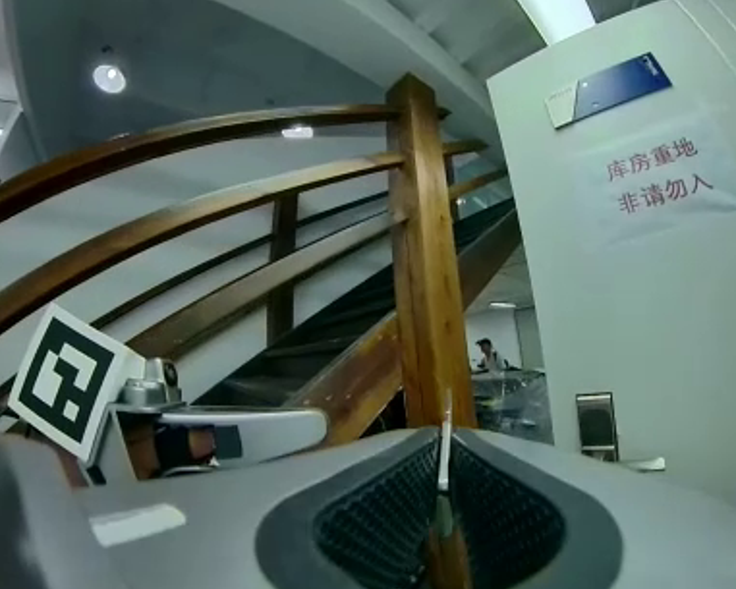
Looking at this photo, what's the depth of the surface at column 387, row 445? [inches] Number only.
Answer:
3.7
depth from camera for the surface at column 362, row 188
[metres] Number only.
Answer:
2.697
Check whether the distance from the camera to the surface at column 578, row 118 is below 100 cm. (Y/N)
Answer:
Y
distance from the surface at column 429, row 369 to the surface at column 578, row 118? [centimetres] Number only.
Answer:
75.0
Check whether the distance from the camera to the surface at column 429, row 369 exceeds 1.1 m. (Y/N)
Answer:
N
